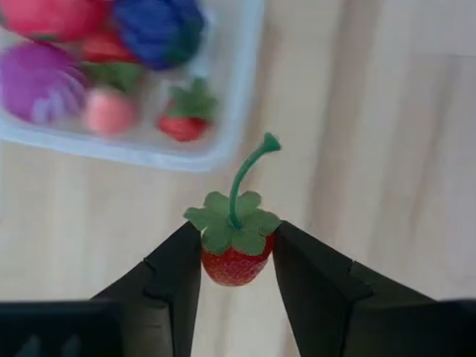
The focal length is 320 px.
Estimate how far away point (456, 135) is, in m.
0.203
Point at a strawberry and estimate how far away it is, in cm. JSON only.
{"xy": [184, 122], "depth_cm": 19.2}
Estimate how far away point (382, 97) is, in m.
0.206
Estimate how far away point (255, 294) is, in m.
0.233
